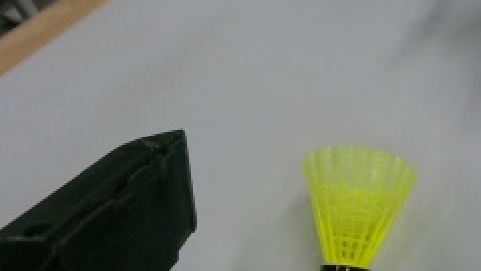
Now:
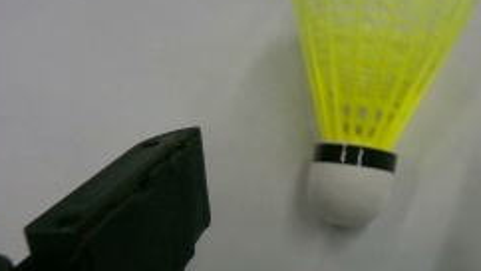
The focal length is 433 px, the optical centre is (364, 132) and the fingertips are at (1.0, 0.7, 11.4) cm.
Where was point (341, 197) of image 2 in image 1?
out of view
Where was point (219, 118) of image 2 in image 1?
[260, 251]
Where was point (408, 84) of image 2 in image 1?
[373, 226]
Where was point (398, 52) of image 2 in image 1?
[366, 208]
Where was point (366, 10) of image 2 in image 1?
[345, 186]
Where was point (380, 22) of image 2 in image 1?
[354, 192]
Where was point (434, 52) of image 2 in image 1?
[388, 207]
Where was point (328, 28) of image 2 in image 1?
[326, 196]
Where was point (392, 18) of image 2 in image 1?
[361, 190]
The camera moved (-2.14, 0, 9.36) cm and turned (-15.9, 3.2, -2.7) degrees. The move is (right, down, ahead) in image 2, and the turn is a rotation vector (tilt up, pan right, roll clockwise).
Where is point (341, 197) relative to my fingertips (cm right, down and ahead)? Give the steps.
Match in image 1: out of view, so can't triangulate
Depth: about 12.9 cm
Right of the camera = (x - centre x) * depth / focal length = (341 - 364) * 12.9 / 433 = -0.7 cm
Down from the camera = (y - centre y) * depth / focal length = (197 - 132) * 12.9 / 433 = 1.9 cm
Offset = (right, down, depth) - fingertips = (-0.7, 1.9, 12.9) - (1.0, 0.7, 11.4) = (-1.7, 1.2, 1.5) cm
Would the fingertips close on that exact spot? maybe
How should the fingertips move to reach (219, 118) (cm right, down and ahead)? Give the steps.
Match in image 1: (260, 251)
Lens distortion: small, but there's too little parallax to triangulate reliably
Depth: about 16.4 cm
Right of the camera = (x - centre x) * depth / focal length = (219 - 364) * 16.4 / 433 = -5.5 cm
Down from the camera = (y - centre y) * depth / focal length = (118 - 132) * 16.4 / 433 = -0.5 cm
Offset = (right, down, depth) - fingertips = (-5.5, -0.5, 16.4) - (1.0, 0.7, 11.4) = (-6.5, -1.2, 5.0) cm
Would the fingertips close on that exact spot? no
